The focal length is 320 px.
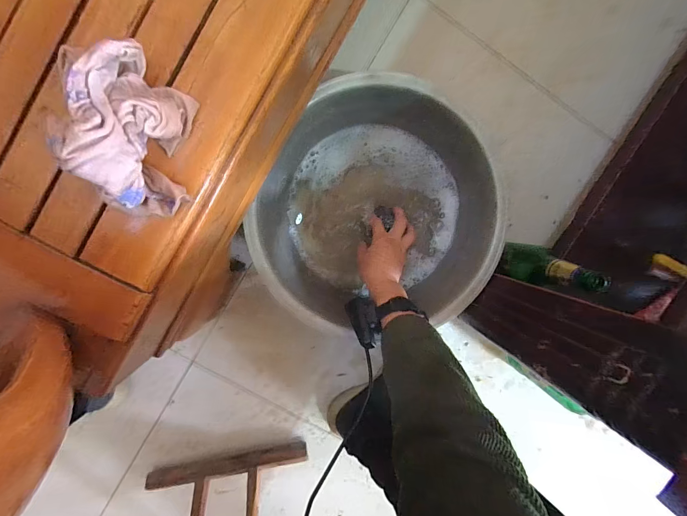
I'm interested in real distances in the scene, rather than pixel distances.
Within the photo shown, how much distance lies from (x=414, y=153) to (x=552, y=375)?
40.9 cm

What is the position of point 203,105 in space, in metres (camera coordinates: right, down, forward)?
(-0.112, -0.122, 0.259)

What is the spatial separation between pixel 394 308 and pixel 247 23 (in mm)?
357

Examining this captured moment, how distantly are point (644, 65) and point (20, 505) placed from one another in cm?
104.4

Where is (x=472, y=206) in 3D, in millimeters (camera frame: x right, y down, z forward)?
(222, -88, 557)

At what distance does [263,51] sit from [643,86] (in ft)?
2.567

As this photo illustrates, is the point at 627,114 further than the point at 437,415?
Yes

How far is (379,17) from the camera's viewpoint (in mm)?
582

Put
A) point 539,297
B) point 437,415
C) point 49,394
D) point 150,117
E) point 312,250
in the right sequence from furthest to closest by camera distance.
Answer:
point 312,250 > point 539,297 > point 437,415 > point 150,117 > point 49,394

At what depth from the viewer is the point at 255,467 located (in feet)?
2.096

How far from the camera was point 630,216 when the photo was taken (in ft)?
1.781

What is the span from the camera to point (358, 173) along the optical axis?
596mm

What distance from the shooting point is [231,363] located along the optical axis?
65.6 centimetres

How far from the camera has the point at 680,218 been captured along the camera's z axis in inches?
19.81

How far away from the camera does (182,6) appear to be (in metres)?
0.249

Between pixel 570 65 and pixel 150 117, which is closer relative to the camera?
pixel 150 117

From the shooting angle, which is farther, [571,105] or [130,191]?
[571,105]

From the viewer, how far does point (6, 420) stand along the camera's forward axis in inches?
6.46

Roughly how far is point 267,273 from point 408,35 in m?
0.507

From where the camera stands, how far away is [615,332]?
0.303 metres

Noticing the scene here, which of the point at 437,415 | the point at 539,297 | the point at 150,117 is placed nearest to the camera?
the point at 150,117

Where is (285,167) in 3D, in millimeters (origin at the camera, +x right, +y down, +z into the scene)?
(-97, -153, 545)

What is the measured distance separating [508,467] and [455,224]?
1.355 feet
